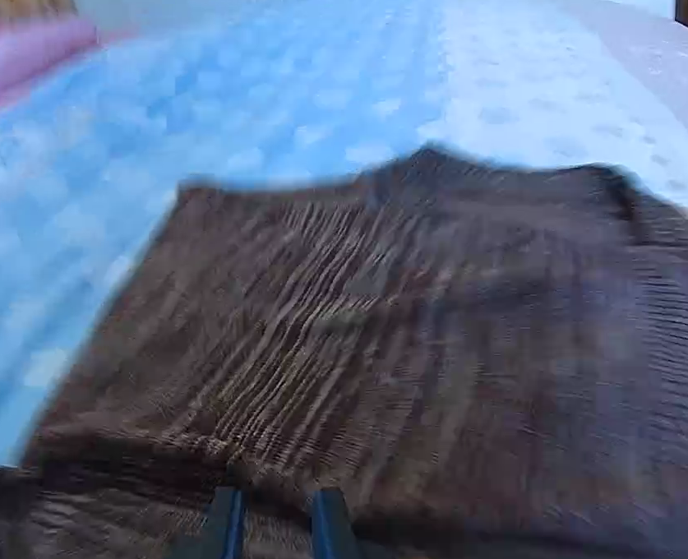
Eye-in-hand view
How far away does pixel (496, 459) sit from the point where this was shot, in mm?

Estimated at 142 mm.

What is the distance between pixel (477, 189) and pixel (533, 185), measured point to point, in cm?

That's roughly 3.6 cm.

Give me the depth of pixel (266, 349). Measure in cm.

Looks like 19.6 cm.

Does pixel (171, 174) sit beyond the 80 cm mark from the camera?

No.

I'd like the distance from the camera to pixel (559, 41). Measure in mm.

Maybe 585 mm.

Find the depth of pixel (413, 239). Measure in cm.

It's 24.5 cm away.

